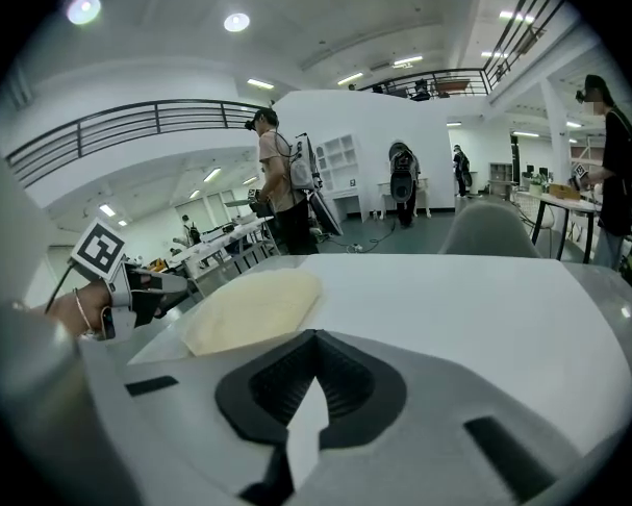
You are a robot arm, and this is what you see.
distance camera to the pants located at (256, 308)	0.30 m
point-to-point distance pixel (337, 249)–the pants located at (256, 308)	2.08 m
pixel (342, 250) depth (from camera)	2.27 m
which farther pixel (337, 249) vs pixel (364, 202)	pixel (364, 202)
